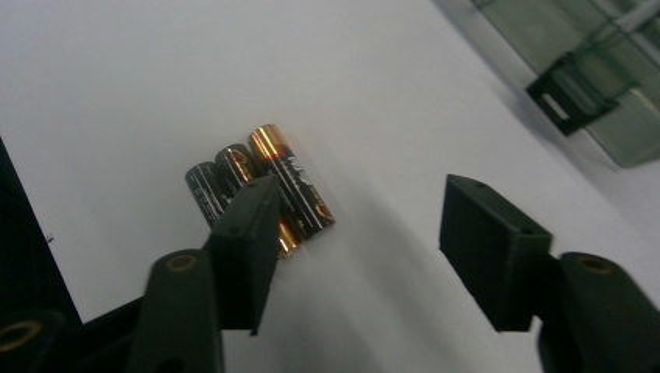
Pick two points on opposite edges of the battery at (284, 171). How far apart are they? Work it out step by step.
Physical size: about 4.7 cm
Edges: (258, 129), (320, 228)
Size in the image = sqrt((320 - 258)^2 + (228 - 129)^2) = 117 px
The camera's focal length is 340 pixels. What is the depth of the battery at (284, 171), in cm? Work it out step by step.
Distance from the camera = focal length * physical size / size in the image = 340 * 4.7 / 117 = 13.7 cm
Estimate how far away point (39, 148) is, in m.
0.155
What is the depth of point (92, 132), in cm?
15.5
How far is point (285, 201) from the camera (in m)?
0.133
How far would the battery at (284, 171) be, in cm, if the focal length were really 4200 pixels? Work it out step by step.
Distance from the camera = focal length * physical size / size in the image = 4200 * 4.7 / 117 = 168.7 cm
